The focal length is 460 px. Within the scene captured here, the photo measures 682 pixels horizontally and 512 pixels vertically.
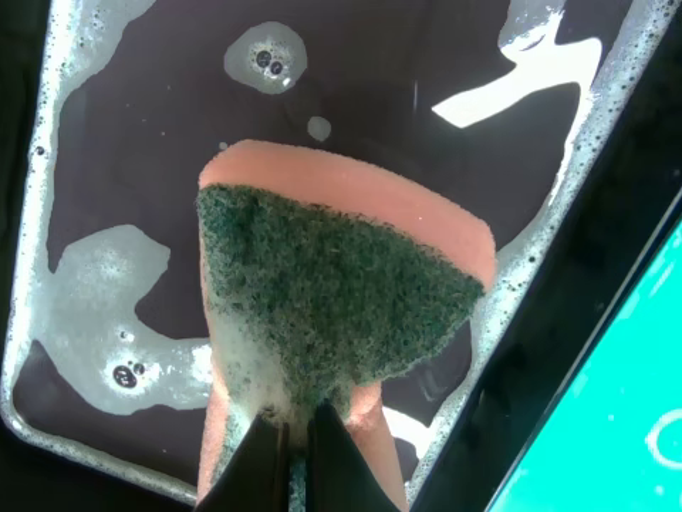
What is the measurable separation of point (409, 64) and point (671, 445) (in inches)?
6.38

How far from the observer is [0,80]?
0.429ft

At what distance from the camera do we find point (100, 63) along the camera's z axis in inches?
5.66

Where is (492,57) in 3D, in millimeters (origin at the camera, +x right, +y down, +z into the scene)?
(44, -58, 138)

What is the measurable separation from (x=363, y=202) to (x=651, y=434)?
15.8 cm

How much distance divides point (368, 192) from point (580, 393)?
13.2cm

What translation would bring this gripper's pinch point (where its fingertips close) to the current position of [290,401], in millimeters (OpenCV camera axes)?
(1, -7, -9)

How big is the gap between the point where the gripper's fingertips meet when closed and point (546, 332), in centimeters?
8.6

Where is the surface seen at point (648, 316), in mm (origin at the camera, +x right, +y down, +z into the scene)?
(102, 20, 163)

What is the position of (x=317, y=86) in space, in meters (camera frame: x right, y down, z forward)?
(-0.008, -0.053, 0.143)

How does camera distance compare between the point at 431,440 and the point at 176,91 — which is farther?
the point at 431,440

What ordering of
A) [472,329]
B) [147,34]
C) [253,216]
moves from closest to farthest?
[253,216] < [147,34] < [472,329]

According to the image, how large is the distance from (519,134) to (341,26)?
0.204ft

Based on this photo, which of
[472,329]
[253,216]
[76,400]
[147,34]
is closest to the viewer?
[253,216]

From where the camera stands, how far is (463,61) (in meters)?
0.139

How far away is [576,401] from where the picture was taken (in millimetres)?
173

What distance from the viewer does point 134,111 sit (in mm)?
148

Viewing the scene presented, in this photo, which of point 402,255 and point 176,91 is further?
point 176,91

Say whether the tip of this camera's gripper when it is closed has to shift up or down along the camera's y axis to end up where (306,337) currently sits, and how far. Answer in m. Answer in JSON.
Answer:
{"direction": "up", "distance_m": 0.019}

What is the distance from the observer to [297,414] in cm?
8.4

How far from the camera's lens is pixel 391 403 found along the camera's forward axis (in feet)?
0.562

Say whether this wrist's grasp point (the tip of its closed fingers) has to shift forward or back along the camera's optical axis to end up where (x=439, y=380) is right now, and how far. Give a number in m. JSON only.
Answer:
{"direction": "forward", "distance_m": 0.073}

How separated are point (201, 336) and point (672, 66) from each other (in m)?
0.167

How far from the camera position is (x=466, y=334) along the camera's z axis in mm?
162

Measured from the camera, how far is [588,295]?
13.1 centimetres

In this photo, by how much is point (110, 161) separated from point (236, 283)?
3.89 inches

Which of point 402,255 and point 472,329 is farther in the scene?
point 472,329
